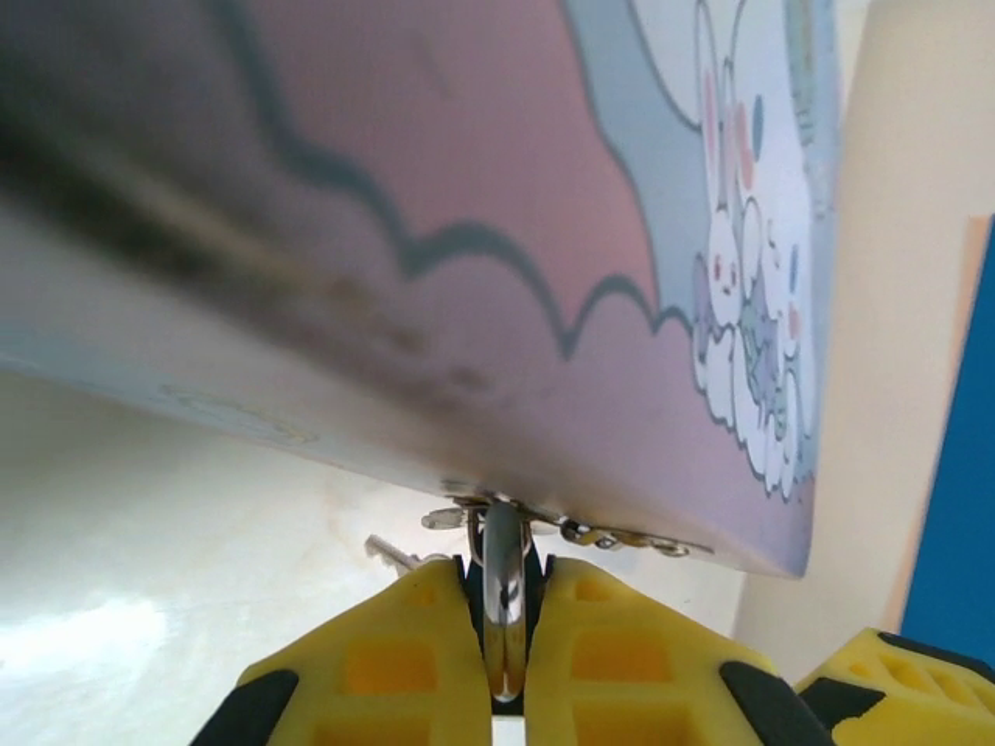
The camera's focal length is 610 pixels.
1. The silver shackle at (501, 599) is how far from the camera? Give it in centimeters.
7.2 centimeters
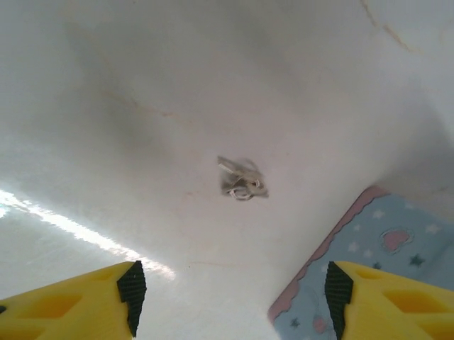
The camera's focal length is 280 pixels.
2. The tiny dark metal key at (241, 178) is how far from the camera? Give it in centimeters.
15.1 centimeters
